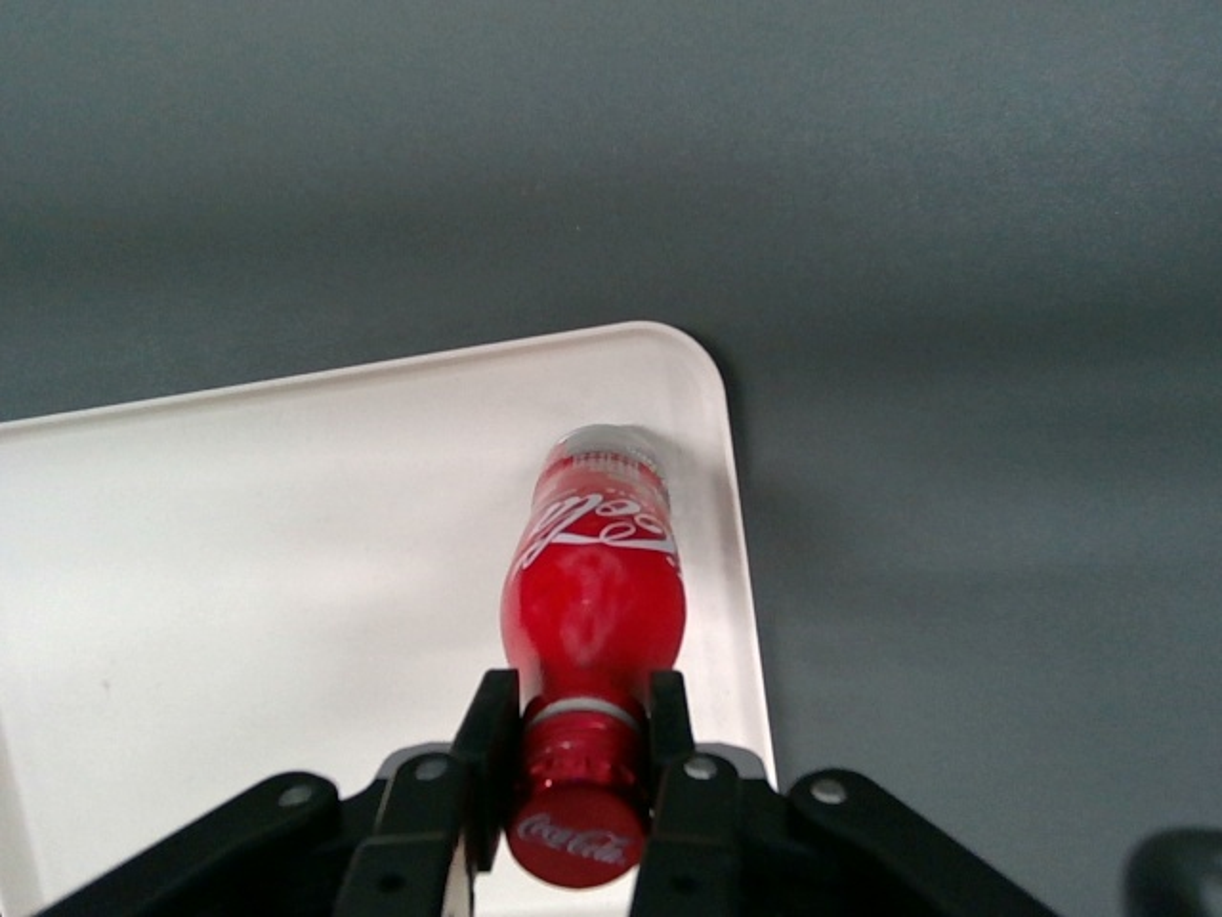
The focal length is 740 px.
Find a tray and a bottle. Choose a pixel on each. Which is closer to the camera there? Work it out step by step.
Tray: pixel (252, 574), depth ≈ 33.0 cm
Bottle: pixel (592, 600), depth ≈ 16.4 cm
Comparison: 16.4 < 33.0
Closer to the camera: bottle
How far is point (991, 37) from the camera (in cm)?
27.8
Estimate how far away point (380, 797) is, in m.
0.105
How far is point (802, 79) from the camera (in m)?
0.285
